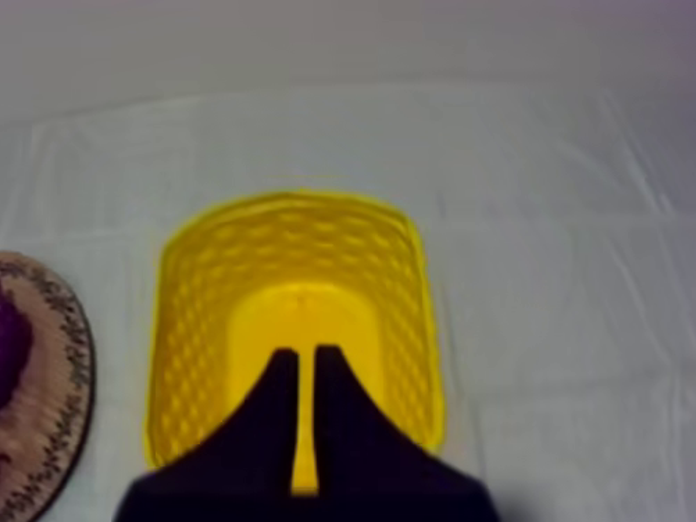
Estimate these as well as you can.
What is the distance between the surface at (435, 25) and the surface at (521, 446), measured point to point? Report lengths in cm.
Around 42.7 cm, point to point.
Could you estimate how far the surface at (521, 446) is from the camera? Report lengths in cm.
Somewhere near 38.3 cm.
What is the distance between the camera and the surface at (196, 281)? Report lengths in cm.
I'd say 39.6 cm.
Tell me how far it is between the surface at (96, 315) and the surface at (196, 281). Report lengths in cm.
Straight line: 13.2 cm.
